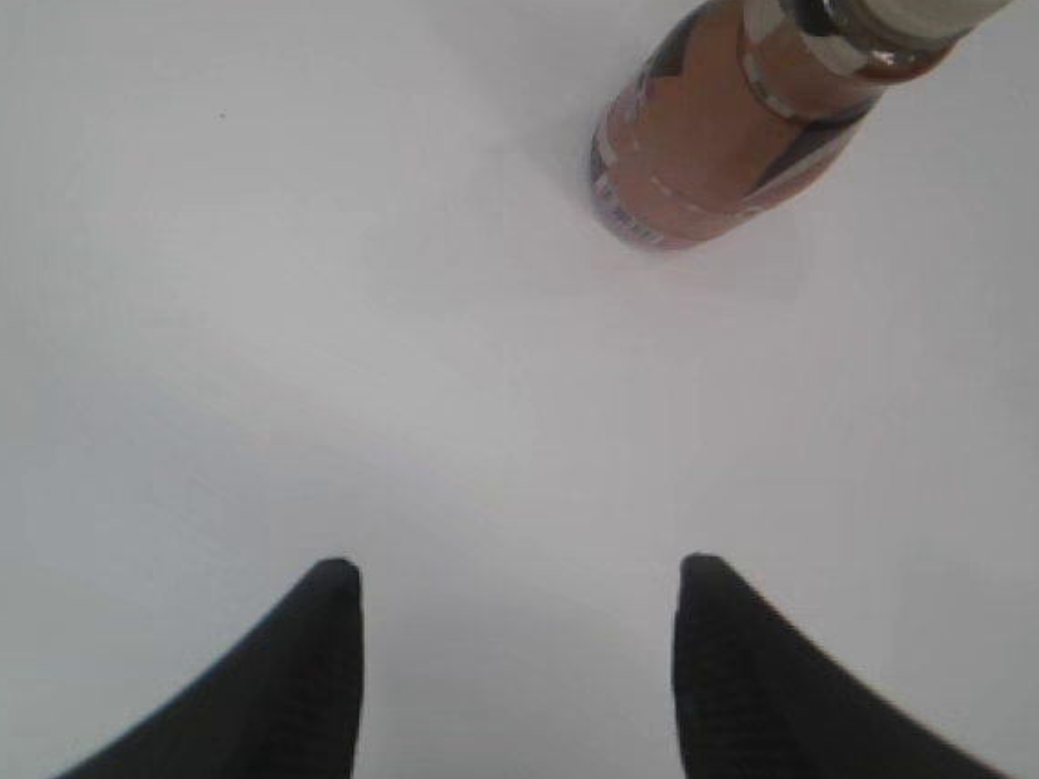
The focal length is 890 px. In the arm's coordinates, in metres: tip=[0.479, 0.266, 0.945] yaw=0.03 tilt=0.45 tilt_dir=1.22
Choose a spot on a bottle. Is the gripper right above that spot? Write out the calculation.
Bottle: at (755, 92)
Where the gripper would land: (417, 507)
Error right in the picture ≈ 0.067 m
Error up in the picture ≈ 0.103 m
Picture right, in the arm's axes = (cos(yaw), sin(yaw)) = (cos(0.03), sin(0.03)) = (1.000, 0.030)
Picture up, in the arm's axes = (-sin(yaw), cos(yaw)) = (-0.030, 1.000)
Move = error right × picture right + error up × picture up = 0.067 × (1.000, 0.030) + 0.103 × (-0.030, 1.000) = (0.064, 0.105) m
New position = tip + move = (0.479, 0.266) + (0.064, 0.105) = (0.543, 0.371) m
Distance to move = √(0.064² + 0.105²) = 0.123 m
Lined up (within 0.02 m)? 0.123 ≥ 0.02, so no
